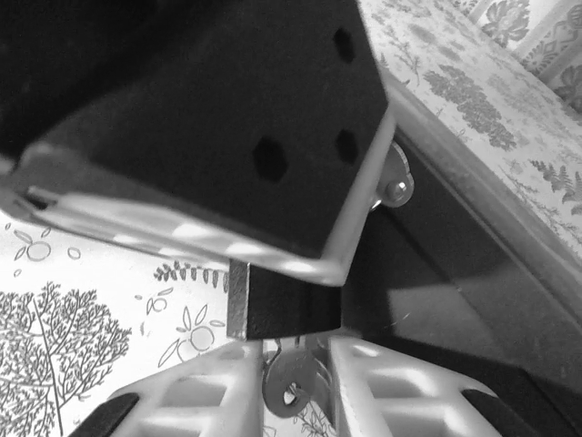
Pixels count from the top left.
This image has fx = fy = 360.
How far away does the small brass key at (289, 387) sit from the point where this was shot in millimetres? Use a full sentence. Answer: The distance between the lens and the small brass key at (289, 387) is 85mm.
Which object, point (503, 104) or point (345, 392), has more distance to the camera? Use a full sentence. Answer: Of point (503, 104) and point (345, 392), the one sitting further away is point (503, 104).
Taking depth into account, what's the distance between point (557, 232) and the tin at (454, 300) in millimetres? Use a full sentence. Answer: The distance separating point (557, 232) and the tin at (454, 300) is roughly 282mm.
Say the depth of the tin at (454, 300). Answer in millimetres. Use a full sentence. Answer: Relative to the camera, the tin at (454, 300) sits at a depth of 85mm.
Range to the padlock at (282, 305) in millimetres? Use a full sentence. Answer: The camera sees the padlock at (282, 305) at a depth of 77mm.
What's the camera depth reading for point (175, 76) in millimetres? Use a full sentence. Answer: From the viewpoint of this photo, point (175, 76) is 37mm away.
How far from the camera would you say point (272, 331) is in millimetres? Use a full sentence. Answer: The estimated depth of point (272, 331) from the camera is 75mm.
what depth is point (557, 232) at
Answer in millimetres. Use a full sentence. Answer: Looking through the camera, point (557, 232) is about 299mm away.
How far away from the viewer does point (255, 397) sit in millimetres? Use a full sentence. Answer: The camera sees point (255, 397) at a depth of 71mm.
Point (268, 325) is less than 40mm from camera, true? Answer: No.
